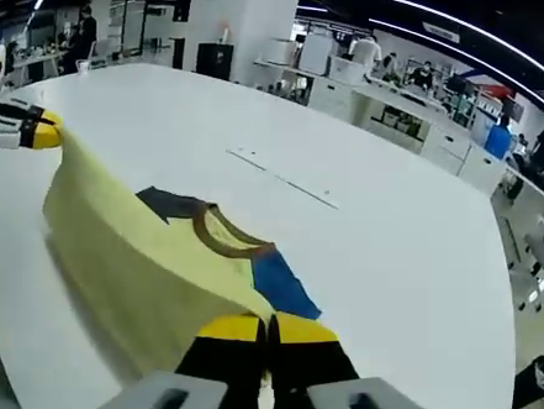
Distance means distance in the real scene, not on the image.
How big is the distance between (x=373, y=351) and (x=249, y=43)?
298.5 centimetres

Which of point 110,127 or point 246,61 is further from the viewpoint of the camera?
point 246,61

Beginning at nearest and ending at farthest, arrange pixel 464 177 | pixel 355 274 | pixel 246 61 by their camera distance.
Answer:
1. pixel 355 274
2. pixel 464 177
3. pixel 246 61

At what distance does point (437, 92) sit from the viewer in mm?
4211

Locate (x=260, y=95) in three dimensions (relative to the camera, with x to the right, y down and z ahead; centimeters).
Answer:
(-4.5, -46.2, 104.3)

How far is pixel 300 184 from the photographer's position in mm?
528

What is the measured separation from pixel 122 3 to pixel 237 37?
164.78 inches

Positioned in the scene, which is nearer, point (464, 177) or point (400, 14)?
point (464, 177)

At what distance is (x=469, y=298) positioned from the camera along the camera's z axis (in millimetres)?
334

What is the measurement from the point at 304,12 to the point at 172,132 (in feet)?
20.780

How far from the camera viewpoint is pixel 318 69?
2218mm

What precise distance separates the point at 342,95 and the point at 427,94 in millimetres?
3444

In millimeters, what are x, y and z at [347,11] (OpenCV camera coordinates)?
(1814, -4447, 4669)

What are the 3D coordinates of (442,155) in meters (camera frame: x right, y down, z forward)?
(1.443, -0.394, 1.834)

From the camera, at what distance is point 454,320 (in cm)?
29.7

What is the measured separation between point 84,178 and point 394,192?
23.79 inches

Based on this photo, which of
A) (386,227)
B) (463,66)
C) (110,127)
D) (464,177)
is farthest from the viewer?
(463,66)

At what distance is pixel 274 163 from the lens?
1.896ft

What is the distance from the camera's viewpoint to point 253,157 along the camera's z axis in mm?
586

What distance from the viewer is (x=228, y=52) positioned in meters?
2.395

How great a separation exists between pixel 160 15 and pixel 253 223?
19.927 feet

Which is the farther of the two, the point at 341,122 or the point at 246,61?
the point at 246,61

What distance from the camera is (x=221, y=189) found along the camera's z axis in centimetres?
46.8
